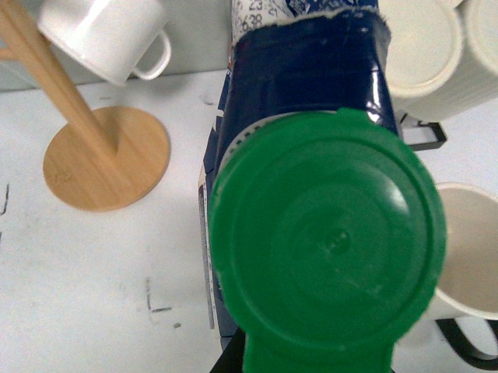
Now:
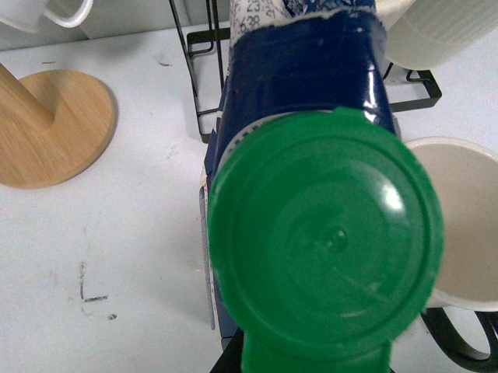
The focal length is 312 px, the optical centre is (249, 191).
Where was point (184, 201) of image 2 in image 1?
hidden
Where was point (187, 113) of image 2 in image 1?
hidden
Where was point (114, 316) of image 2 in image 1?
[179, 325]
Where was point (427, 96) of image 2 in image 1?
[435, 140]
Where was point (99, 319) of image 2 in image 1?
[165, 327]
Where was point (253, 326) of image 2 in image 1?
on the gripper
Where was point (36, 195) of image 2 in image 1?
[102, 217]
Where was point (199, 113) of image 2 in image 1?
hidden
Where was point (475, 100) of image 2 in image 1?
[475, 144]
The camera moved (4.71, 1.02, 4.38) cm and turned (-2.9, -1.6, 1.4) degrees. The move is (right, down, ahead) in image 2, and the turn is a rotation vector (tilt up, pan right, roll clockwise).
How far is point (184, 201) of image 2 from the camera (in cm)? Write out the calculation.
Same point in image 1: hidden, so can't triangulate
Depth ≈ 25.6 cm
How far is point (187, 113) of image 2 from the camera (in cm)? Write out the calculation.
Same point in image 1: hidden, so can't triangulate
Depth ≈ 29.4 cm
